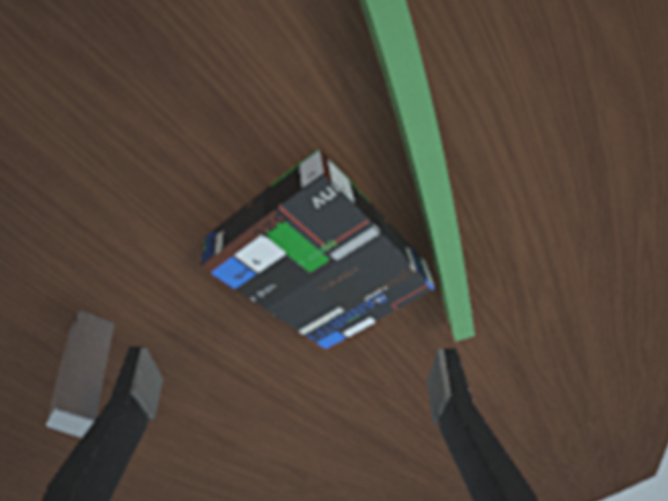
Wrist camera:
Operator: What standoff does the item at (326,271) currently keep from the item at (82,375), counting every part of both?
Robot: ~9.1 cm.
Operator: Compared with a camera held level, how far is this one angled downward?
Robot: ~46 degrees.
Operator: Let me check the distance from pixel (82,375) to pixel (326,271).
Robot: ~14.3 cm.
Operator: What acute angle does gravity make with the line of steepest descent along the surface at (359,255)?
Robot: ~90 degrees.
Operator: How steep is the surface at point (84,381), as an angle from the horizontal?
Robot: ~90 degrees.
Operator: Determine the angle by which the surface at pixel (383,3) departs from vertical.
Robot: ~90 degrees.
